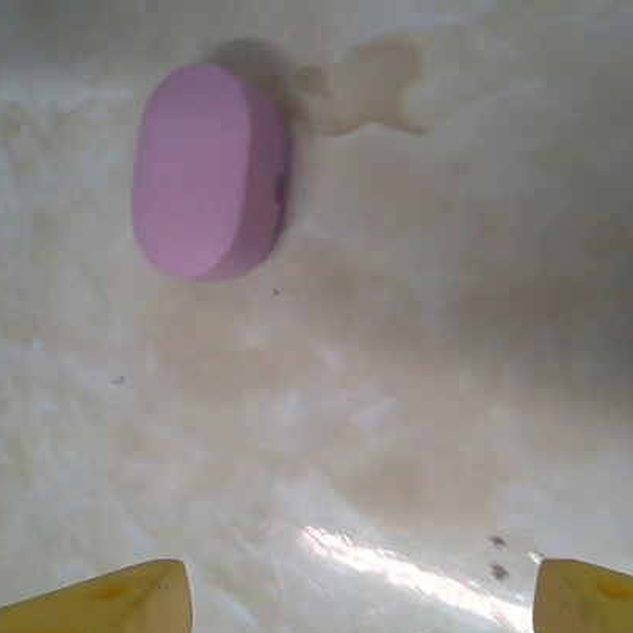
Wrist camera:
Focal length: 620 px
(1) Would panning the wrist camera slightly right bring the case near column 209, row 168 nearer the image centre?
(a) yes
(b) no
Solution: b
(2) If this photo were printed and then turned round through a half circle, which side would the case near column 209, row 168 be on, left or right?
(a) left
(b) right
Solution: b
